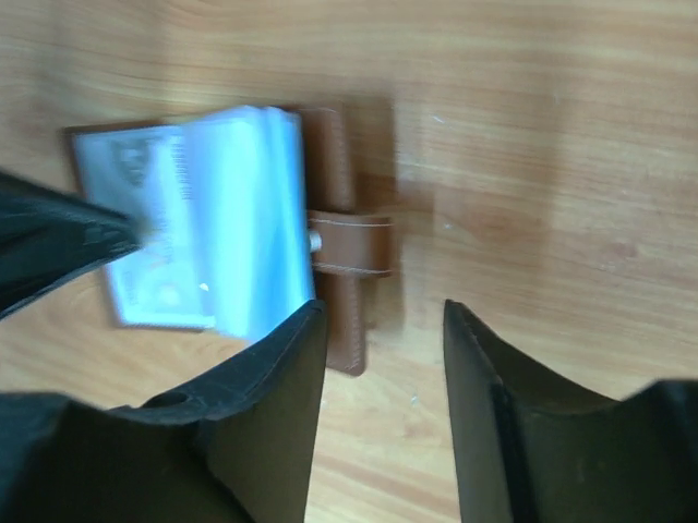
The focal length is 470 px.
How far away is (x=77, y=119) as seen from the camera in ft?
0.773

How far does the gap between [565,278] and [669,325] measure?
4.0 cm

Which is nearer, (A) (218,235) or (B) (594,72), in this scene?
(B) (594,72)

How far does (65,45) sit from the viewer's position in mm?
226

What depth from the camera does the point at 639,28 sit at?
14.1 centimetres

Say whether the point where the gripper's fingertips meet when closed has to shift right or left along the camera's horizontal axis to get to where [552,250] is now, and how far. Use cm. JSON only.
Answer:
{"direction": "right", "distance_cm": 7.0}

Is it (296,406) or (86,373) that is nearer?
(296,406)

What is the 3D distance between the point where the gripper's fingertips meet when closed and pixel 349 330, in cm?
3.6

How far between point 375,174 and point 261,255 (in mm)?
55

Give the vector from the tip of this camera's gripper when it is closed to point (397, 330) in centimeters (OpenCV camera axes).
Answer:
(1.6, 1.3, 5.2)

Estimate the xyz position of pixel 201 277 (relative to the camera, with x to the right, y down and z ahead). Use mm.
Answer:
(-67, 7, 220)

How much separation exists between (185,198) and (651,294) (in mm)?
192

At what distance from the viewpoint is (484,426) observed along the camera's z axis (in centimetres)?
8.3

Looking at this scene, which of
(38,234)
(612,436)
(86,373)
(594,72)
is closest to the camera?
(612,436)

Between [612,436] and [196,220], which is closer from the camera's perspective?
[612,436]

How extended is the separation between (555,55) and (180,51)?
0.152 metres

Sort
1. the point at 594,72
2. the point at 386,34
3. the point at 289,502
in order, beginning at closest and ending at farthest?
1. the point at 289,502
2. the point at 594,72
3. the point at 386,34

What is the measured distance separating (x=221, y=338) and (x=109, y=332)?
0.245 ft

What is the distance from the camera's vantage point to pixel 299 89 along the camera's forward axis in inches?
7.44

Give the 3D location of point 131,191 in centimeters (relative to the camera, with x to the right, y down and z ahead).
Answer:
(-10.1, -3.3, 22.6)

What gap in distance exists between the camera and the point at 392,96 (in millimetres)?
176

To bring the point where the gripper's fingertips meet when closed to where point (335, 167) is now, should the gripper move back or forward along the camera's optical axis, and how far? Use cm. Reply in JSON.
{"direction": "forward", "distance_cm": 2.0}

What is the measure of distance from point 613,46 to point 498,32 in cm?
3.7

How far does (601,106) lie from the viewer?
0.150m

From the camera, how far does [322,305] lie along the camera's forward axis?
0.474ft

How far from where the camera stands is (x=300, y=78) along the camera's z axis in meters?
0.187

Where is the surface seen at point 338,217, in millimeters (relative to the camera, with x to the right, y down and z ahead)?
(-3, -15, 163)
